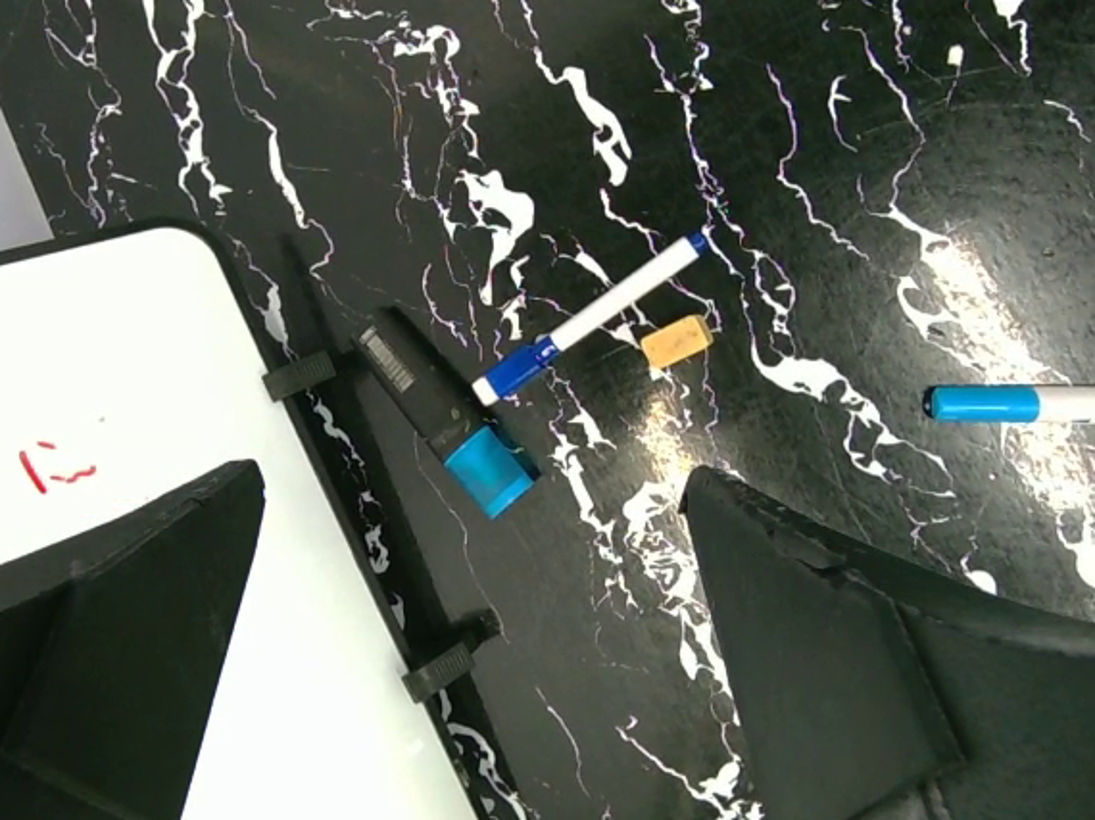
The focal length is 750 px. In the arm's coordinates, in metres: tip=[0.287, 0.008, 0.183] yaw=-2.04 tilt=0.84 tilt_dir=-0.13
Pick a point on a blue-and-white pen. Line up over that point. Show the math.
Blue-and-white pen: at (596, 317)
Where the gripper would land: (625, 398)
Error right in the image: about -0.011 m
Error up in the image: about 0.033 m
Image right, in the arm's axes = (cos(yaw), sin(yaw)) = (cos(-2.04), sin(-2.04)) = (-0.452, -0.892)
Image up, in the arm's axes = (-sin(yaw), cos(yaw)) = (0.892, -0.452)
Move = error right * image right + error up * image up = -0.011 * (-0.452, -0.892) + 0.033 * (0.892, -0.452) = (0.034, -0.005) m
New position = tip + move = (0.287, 0.008) + (0.034, -0.005) = (0.321, 0.003) m
Distance to move = sqrt(0.034^2 + (-0.005)^2) = 0.034 m
Already lined up (within 0.02 m)? 0.034 >= 0.02, so no
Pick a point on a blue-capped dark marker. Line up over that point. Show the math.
Blue-capped dark marker: at (440, 419)
Where the gripper would land: (625, 398)
Error right in the image: about -0.076 m
Error up in the image: about -0.012 m
Image right, in the arm's axes = (cos(yaw), sin(yaw)) = (cos(-2.04), sin(-2.04)) = (-0.452, -0.892)
Image up, in the arm's axes = (-sin(yaw), cos(yaw)) = (0.892, -0.452)
Move = error right * image right + error up * image up = -0.076 * (-0.452, -0.892) + (-0.012) * (0.892, -0.452) = (0.024, 0.073) m
New position = tip + move = (0.287, 0.008) + (0.024, 0.073) = (0.311, 0.081) m
Distance to move = sqrt(0.024^2 + 0.073^2) = 0.077 m
Already lined up (within 0.02 m)? 0.077 >= 0.02, so no
